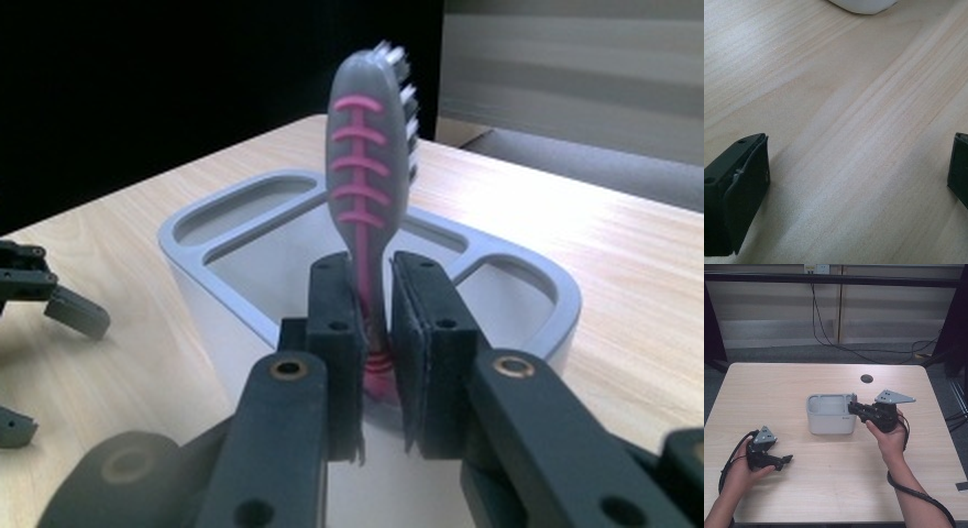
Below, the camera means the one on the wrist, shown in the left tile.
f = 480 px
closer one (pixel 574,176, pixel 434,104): pixel 434,104
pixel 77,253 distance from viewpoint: 40.5 cm
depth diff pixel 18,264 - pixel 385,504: 16.2 cm
